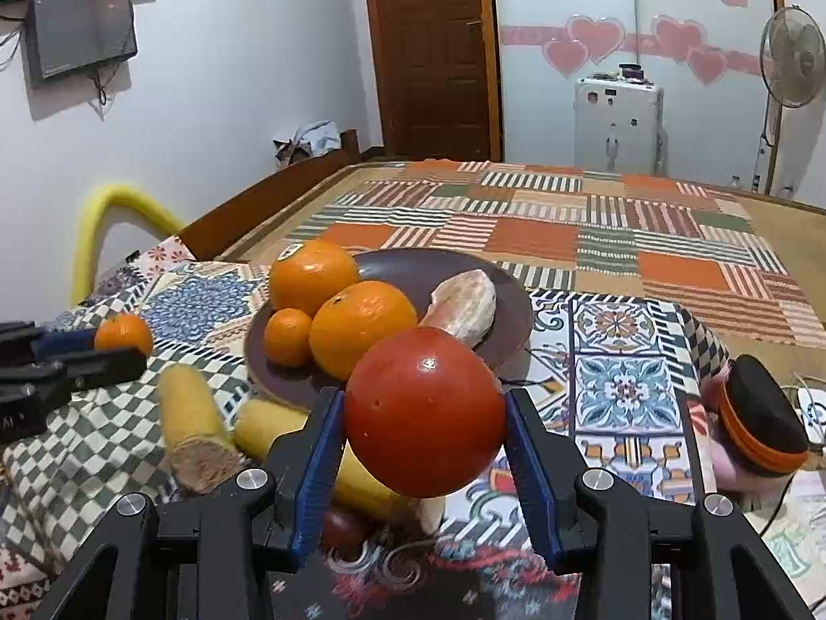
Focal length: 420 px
The dark round plate at 416,272 is fixed in place. Closer to the camera or farther from it: which way does the red tomato at 423,406 have to go to reach it?
farther

Does the red tomato at 423,406 come in narrower than 0.02 m?
no

Taking the red tomato at 423,406 as the starting point, is the dark round plate at 416,272 up or down in the frame?
up

